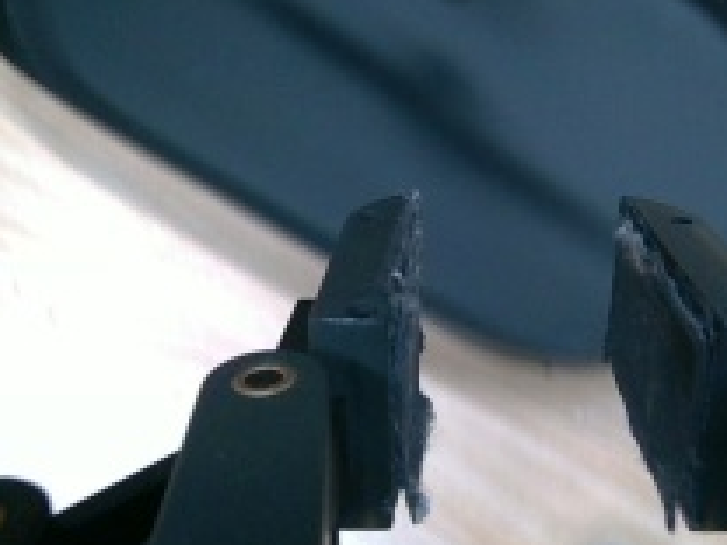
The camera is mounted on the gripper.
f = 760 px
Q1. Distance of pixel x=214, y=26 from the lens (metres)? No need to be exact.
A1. 0.27 m.

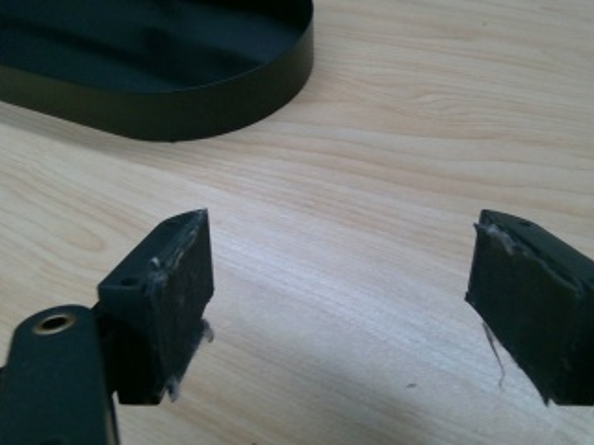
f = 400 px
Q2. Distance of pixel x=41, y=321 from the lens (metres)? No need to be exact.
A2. 0.07 m.

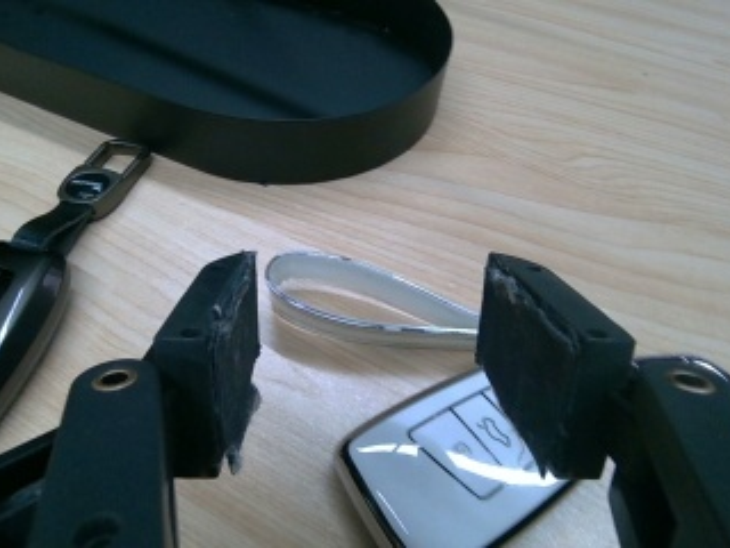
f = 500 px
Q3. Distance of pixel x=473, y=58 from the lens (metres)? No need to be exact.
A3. 0.28 m.

